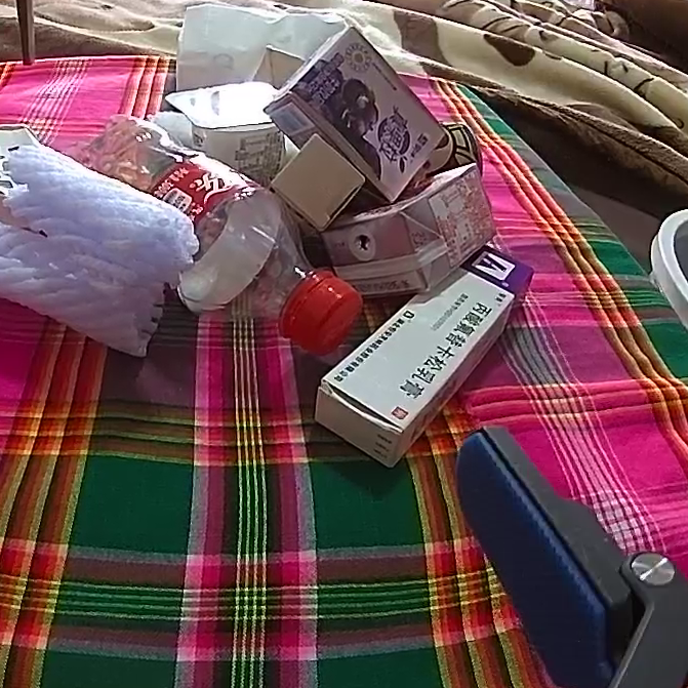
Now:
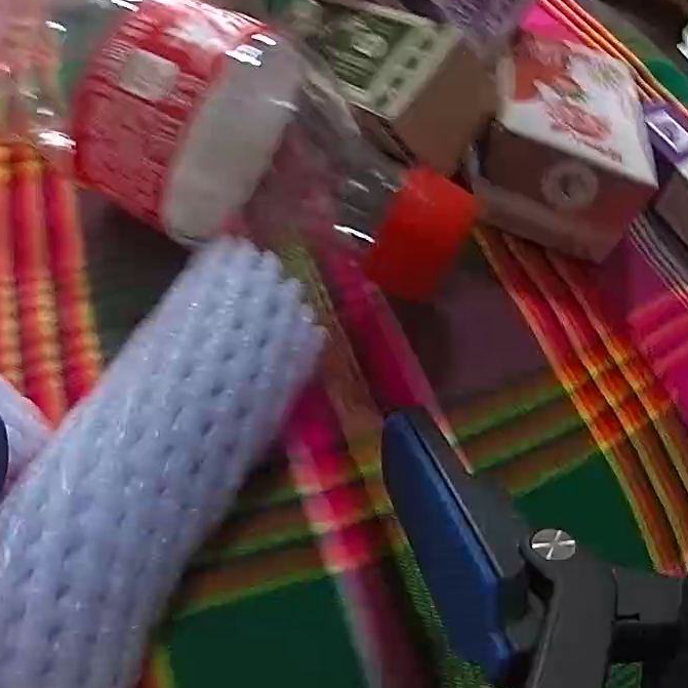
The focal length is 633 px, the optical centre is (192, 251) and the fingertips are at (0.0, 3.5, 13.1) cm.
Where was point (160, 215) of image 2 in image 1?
[178, 289]
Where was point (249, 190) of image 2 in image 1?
[242, 287]
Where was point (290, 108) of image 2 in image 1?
[272, 240]
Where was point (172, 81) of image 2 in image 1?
[189, 210]
